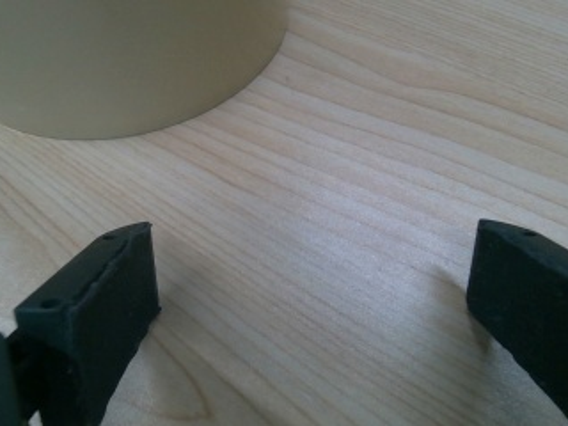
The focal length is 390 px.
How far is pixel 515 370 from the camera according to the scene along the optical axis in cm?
9.4

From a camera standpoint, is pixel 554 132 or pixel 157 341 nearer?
pixel 157 341

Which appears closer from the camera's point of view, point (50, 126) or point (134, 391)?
point (134, 391)

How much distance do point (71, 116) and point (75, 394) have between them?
0.288 feet

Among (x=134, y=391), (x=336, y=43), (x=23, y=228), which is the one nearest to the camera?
(x=134, y=391)

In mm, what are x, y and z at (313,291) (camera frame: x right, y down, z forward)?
(8, 21, 102)

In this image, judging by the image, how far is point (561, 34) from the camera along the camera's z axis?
0.15m

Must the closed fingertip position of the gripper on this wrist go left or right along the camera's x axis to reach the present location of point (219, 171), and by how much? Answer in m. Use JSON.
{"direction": "left", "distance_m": 0.027}

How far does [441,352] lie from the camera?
0.10 metres

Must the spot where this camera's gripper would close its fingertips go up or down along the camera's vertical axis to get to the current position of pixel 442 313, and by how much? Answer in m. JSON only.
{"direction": "down", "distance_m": 0.019}

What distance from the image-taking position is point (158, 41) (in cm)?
10.1

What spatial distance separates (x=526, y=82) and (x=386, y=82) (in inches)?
2.01

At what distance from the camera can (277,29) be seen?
0.456ft

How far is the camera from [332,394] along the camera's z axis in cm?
9.0

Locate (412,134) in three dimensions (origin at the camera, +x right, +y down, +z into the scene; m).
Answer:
(0.043, -0.026, 0.128)

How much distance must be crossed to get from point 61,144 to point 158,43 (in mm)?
51

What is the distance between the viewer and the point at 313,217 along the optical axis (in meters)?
0.11

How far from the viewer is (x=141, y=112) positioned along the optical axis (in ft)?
0.39

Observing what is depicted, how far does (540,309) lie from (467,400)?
3.4 cm

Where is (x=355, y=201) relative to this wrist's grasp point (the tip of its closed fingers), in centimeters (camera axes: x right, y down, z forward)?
(1.4, -1.0, 0.3)

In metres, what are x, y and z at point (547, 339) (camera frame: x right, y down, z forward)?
(0.046, 0.022, 0.067)

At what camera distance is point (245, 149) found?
0.12 m

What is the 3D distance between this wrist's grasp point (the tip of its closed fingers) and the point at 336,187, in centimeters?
1.8

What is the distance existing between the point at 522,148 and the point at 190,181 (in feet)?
0.35

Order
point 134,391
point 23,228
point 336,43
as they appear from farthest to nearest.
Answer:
1. point 336,43
2. point 23,228
3. point 134,391

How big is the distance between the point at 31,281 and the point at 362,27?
0.14 m
